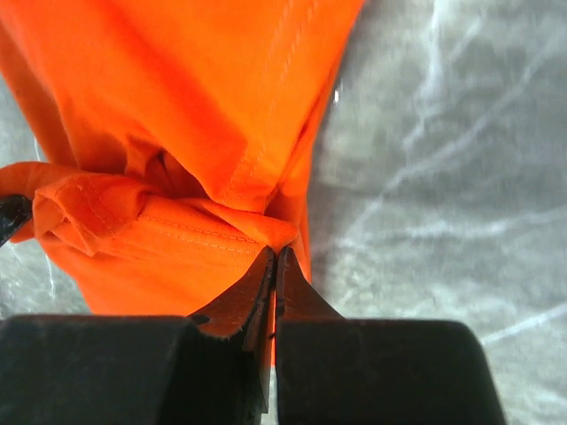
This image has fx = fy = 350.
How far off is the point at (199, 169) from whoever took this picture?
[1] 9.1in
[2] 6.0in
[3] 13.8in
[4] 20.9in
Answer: [2] 6.0in
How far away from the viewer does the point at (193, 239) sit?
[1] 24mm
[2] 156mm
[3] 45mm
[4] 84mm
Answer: [2] 156mm
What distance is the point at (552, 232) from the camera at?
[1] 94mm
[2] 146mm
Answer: [2] 146mm
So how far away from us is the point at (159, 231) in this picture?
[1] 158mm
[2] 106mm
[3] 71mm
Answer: [1] 158mm
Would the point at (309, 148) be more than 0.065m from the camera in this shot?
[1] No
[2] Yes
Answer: [2] Yes
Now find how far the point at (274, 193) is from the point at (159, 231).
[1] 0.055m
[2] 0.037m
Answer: [1] 0.055m
